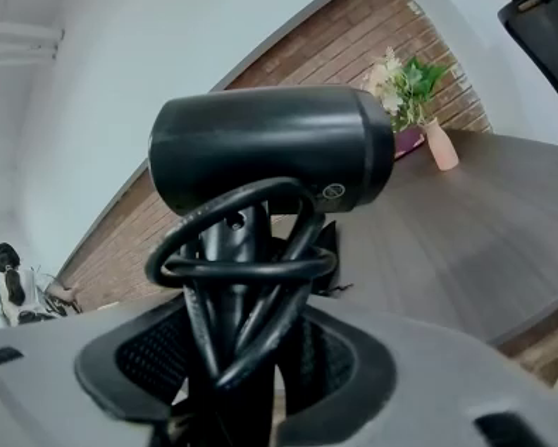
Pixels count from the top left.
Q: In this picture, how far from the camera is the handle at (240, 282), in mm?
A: 84
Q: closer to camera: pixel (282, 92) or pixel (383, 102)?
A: pixel (282, 92)
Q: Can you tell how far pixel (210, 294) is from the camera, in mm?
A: 89
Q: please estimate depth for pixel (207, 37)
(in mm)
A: 642
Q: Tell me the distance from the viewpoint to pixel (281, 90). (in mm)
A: 87
